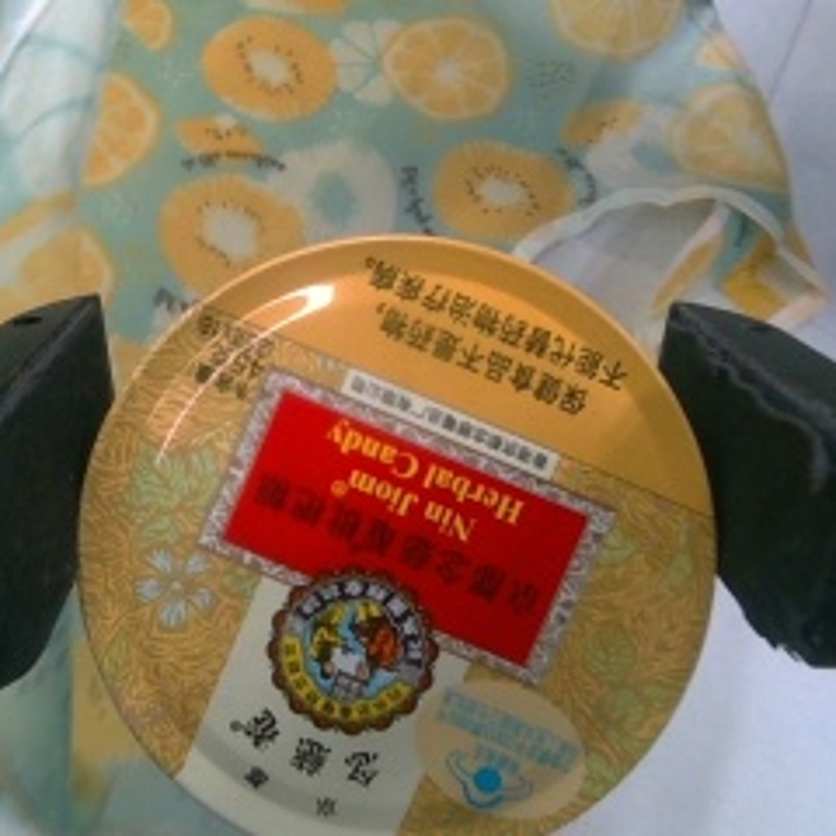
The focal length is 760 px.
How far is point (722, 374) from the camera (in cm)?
8.0
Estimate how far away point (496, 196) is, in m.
0.259
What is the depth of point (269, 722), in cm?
7.5
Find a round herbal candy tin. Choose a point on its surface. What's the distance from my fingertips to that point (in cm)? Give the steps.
Where the fingertips would meet: pixel (364, 385), depth ≈ 10.8 cm
Round herbal candy tin: pixel (398, 531), depth ≈ 7.5 cm
Ahead = object depth - fingertip depth = 7.5 - 10.8 = -3.3 cm
Right of the fingertips ≈ 0.2 cm
Down from the fingertips ≈ 1.6 cm
Straight-line distance = √(ahead² + right² + down²) = √((-3.3)² + 0.2² + 1.6²) = 3.7 cm
